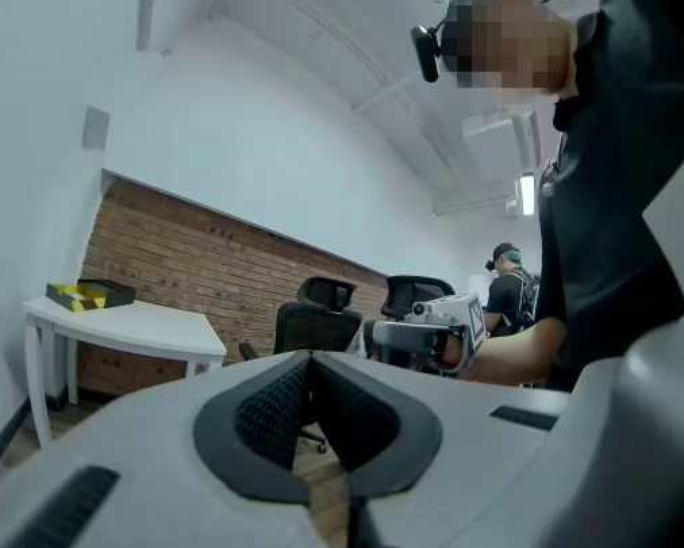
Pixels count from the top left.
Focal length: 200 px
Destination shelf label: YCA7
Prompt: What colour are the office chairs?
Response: Black

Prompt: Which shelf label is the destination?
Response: YCA7

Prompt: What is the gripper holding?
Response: The gripper isn't holding anything.

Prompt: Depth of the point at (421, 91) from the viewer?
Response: I'd say 6 feet.

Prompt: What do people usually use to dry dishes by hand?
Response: A tea towel

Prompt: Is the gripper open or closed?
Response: The gripper looks closed, with its fingertips meeting.

